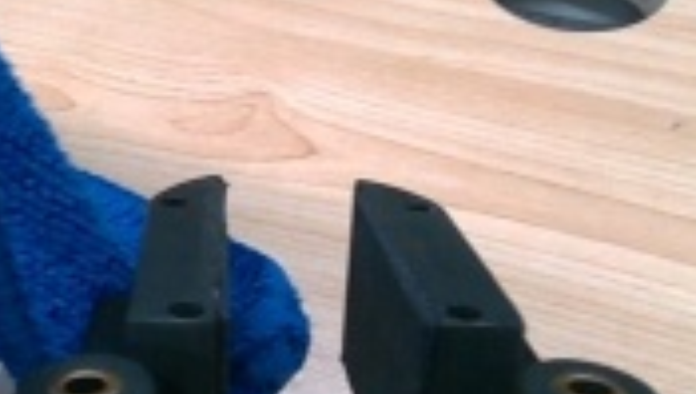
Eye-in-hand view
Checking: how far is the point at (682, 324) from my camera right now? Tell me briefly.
From the viewpoint of this photo, the point at (682, 324) is 17.9 centimeters away.

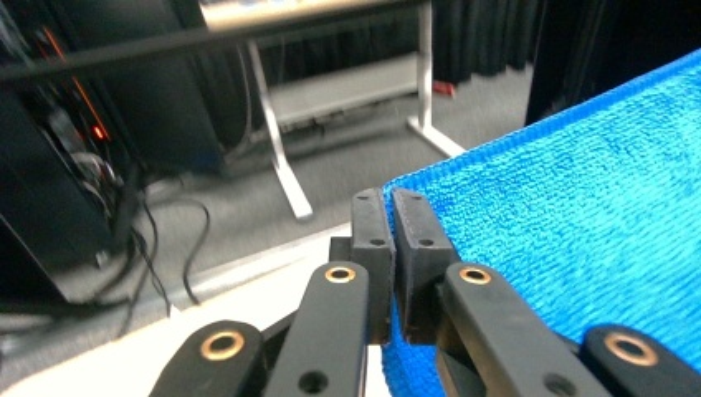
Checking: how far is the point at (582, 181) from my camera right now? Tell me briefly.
From the viewpoint of this photo, the point at (582, 181) is 15.7 centimeters away.

